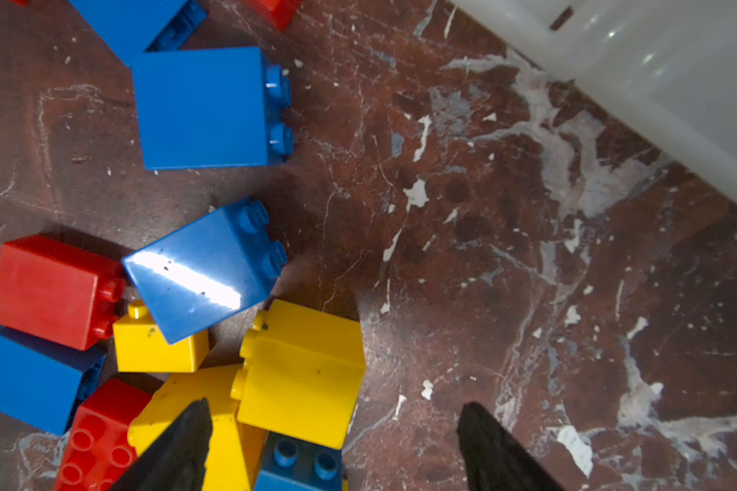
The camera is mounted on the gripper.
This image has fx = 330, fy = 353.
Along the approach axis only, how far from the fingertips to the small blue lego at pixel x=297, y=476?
That'd be 1.0 centimeters.

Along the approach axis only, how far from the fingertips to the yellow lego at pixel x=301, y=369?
That'd be 2.0 centimeters.

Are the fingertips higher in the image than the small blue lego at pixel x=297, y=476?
Yes.

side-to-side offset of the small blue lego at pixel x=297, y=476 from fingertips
1.1 centimeters to the left, roughly.

